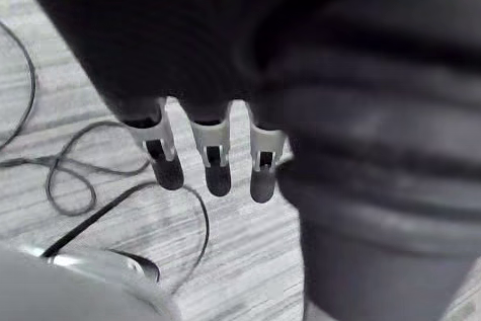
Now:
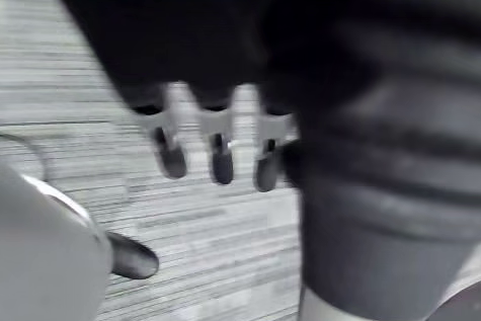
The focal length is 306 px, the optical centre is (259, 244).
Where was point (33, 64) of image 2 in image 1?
hidden
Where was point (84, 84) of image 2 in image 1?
hidden
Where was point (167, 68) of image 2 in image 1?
on the gripper
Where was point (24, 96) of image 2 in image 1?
hidden
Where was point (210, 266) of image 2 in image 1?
hidden
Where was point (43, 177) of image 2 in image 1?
hidden
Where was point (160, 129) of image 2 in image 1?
on the gripper
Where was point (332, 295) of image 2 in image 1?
on the gripper
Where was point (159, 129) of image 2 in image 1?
on the gripper
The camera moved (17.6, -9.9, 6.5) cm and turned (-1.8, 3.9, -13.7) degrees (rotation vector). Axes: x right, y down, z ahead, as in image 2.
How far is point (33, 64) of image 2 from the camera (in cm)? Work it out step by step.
Match in image 1: hidden, so can't triangulate
Depth ≈ 51.9 cm
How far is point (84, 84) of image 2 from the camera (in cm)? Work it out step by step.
Match in image 1: hidden, so can't triangulate
Depth ≈ 54.7 cm
